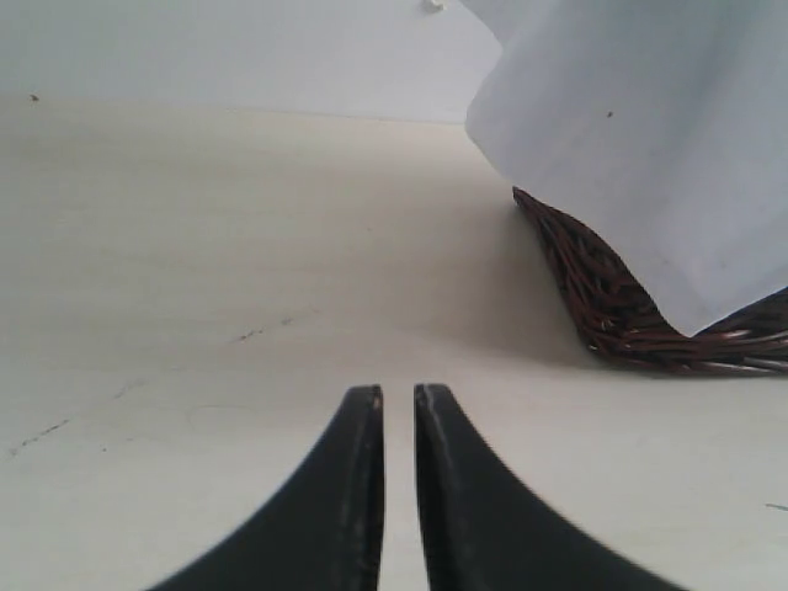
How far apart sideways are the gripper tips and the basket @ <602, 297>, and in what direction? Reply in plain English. The TCP must translate sideways to align with the basket @ <602, 297>, by 134 millimeters to the right.
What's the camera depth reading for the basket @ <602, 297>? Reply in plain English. The basket @ <602, 297> sits 391 millimeters from the camera.
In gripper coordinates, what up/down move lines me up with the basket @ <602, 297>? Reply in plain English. The up/down move of the end effector in its own frame that lines it up with the basket @ <602, 297> is 83 millimeters down.
